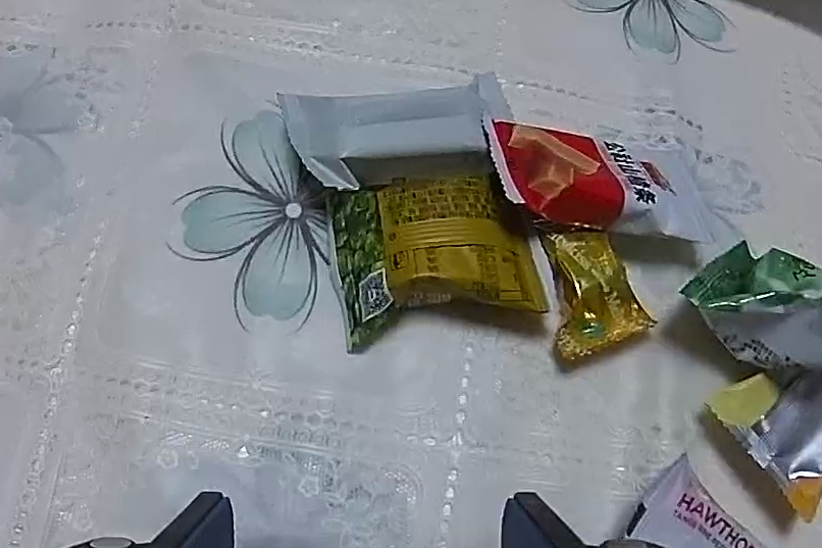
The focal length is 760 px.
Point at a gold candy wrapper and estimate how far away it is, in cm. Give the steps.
Location: (604, 313)
Edge pixels: (559, 232), (609, 347)
Span in the image = √((609 − 559)² + (347 − 232)²) = 125 px
True span ≈ 3.9 cm
Distance = focal length × true span / span in the image = 760 × 3.9 / 125 = 23.7 cm
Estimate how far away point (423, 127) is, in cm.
23.0
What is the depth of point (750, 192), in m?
0.257
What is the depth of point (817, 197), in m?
0.259
